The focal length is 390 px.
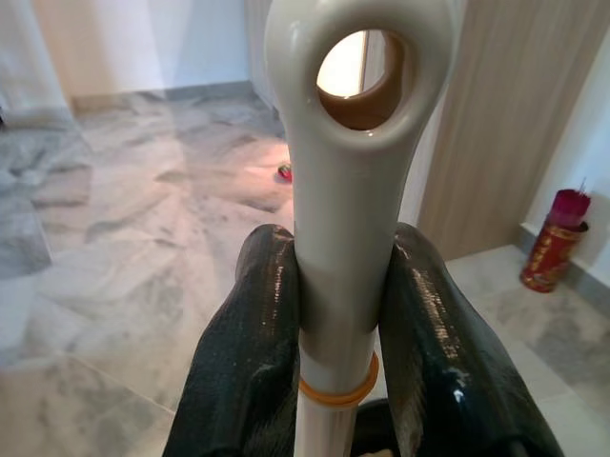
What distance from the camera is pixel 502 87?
0.905 meters

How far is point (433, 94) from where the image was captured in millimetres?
60

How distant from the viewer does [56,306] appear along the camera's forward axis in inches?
40.96

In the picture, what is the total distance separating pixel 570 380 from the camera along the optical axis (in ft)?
2.948

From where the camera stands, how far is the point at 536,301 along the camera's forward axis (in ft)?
3.592

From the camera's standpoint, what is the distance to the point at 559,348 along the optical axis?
964 mm

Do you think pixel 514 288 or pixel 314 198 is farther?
pixel 514 288

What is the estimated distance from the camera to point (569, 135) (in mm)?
1061

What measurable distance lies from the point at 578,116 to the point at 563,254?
36.8cm

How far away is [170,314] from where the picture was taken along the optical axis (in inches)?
40.34

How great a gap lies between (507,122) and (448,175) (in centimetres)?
19.2

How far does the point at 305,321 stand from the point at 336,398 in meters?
0.034

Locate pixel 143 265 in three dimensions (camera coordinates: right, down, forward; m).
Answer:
(-0.500, 0.113, 1.179)

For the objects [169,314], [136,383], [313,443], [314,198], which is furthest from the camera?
[169,314]

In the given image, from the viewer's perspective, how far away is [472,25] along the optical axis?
0.798 meters

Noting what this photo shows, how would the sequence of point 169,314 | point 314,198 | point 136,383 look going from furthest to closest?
1. point 169,314
2. point 136,383
3. point 314,198

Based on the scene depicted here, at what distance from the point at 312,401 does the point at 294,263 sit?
47 mm

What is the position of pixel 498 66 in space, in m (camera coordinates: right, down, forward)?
(0.424, -0.362, 0.869)

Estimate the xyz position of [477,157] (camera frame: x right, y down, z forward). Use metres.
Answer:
(0.433, -0.181, 1.005)

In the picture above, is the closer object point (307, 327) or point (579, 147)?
point (307, 327)

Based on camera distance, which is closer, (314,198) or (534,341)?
(314,198)

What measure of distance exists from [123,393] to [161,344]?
0.133 m
